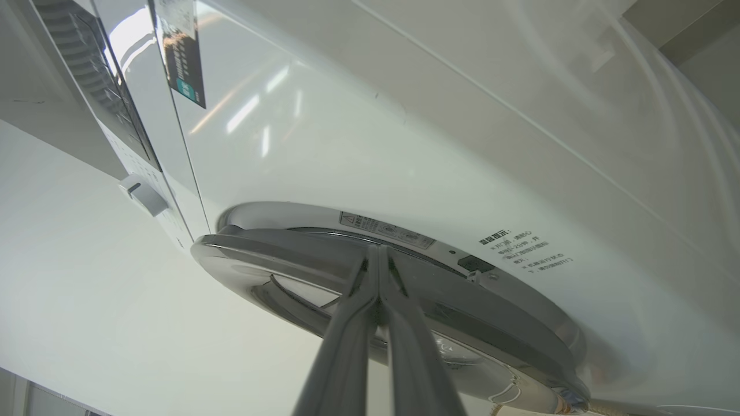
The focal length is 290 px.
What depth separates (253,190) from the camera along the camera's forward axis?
19.6 cm

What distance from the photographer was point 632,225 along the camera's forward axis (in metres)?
0.135

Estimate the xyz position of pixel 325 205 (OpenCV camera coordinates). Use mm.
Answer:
(-26, 0, 172)

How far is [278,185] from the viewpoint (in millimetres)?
179

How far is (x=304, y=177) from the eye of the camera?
16.1cm

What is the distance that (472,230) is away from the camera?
143mm

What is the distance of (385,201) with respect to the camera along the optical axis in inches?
5.94

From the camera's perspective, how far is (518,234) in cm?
13.4

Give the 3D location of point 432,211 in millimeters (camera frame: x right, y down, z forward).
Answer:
(32, 2, 143)

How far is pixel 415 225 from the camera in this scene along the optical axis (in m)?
0.154

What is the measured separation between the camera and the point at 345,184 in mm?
152

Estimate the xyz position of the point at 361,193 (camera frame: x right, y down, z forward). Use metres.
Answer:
(-0.004, -0.007, 0.153)
